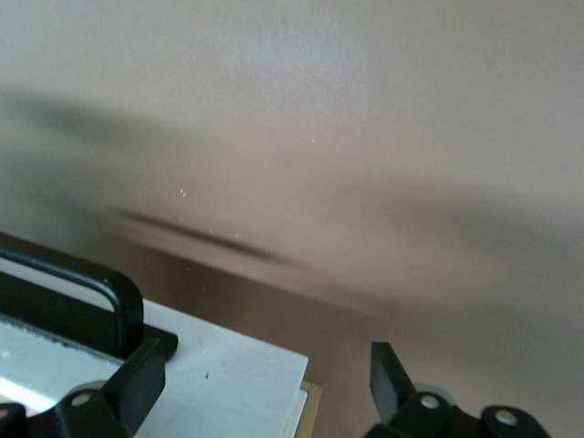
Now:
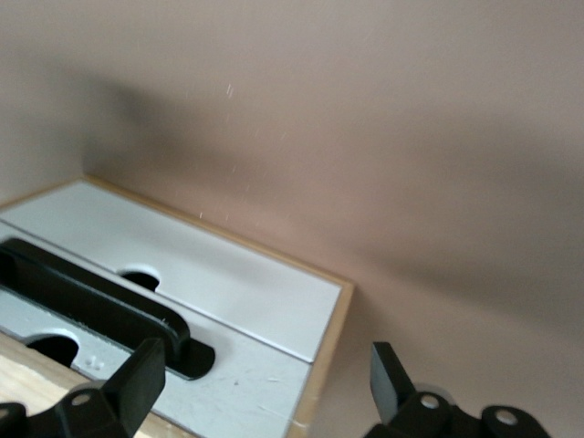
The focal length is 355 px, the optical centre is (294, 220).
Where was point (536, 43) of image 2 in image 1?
[470, 147]
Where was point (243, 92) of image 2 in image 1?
[197, 194]
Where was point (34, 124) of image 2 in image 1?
out of view
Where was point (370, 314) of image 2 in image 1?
[342, 422]
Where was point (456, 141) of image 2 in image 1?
[410, 238]
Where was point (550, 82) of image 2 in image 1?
[490, 182]
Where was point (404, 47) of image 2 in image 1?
[350, 152]
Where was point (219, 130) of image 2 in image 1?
[174, 230]
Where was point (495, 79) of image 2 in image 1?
[439, 179]
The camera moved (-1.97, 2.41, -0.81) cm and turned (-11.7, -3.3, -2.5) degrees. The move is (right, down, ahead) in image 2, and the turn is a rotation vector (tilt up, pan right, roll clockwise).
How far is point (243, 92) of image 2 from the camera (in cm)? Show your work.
In image 1: (197, 194)
Lens distortion: small
Corrected for the turn = (197, 194) rotated by (11.7, 3.3, 2.5) degrees = (218, 116)
Shift in x = 218 - 243 = -25 px
Pixels from centre = 218 - 294 = -76 px
Depth = (focal length * move right - pixels from centre * move ahead) / shift = (355 * (-1.97) - (-76) * (-0.81)) / (-25) = (-699.35 - 61.56) / (-25) = -760.91 / (-25) = 30.4 cm
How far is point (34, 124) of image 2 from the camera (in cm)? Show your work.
In image 1: out of view, so can't triangulate
Estimated depth: about 40.0 cm
